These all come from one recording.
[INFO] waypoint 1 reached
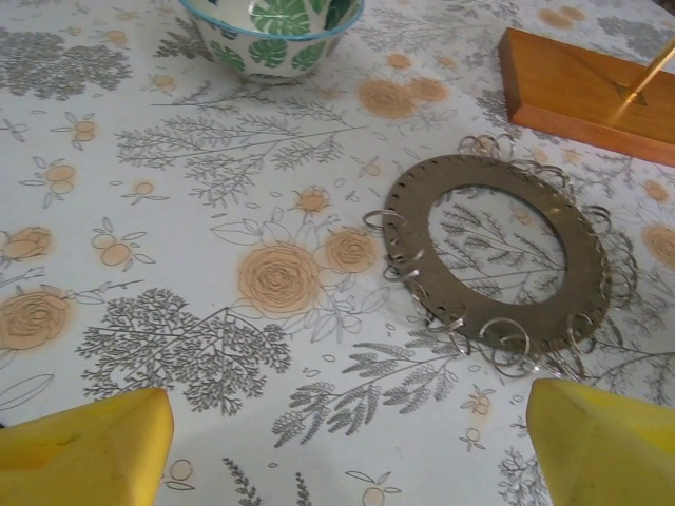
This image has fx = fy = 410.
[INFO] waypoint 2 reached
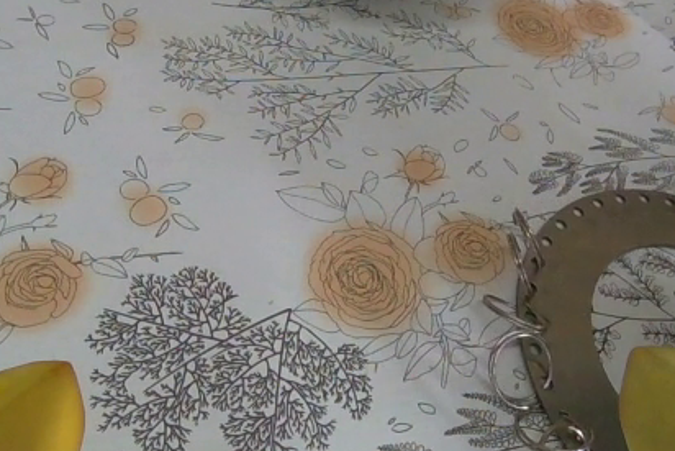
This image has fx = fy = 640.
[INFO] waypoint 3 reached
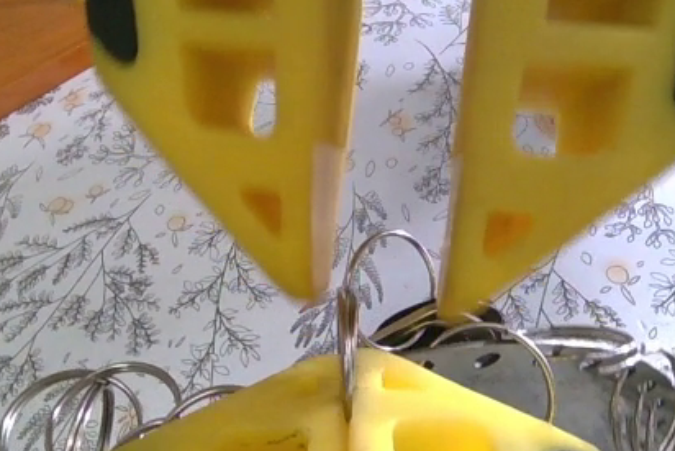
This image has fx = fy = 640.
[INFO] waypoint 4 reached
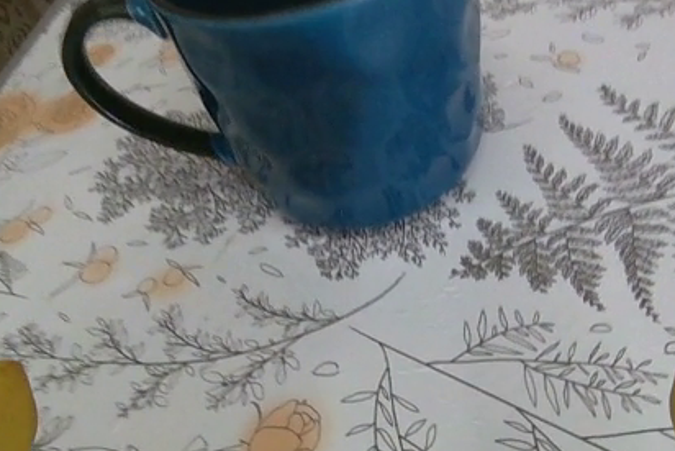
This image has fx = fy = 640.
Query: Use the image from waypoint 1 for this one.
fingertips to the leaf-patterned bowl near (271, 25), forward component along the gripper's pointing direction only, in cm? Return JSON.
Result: {"value_cm": 27.9}
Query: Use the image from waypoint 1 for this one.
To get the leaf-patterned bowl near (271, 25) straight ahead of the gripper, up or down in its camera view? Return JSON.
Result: {"value": "up"}
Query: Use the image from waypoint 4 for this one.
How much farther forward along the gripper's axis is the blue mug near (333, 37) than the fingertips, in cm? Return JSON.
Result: {"value_cm": 6.8}
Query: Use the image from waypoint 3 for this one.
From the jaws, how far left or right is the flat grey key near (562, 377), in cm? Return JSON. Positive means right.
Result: {"right_cm": 7.1}
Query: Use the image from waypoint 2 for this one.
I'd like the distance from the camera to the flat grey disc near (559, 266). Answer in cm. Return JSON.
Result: {"value_cm": 23.4}
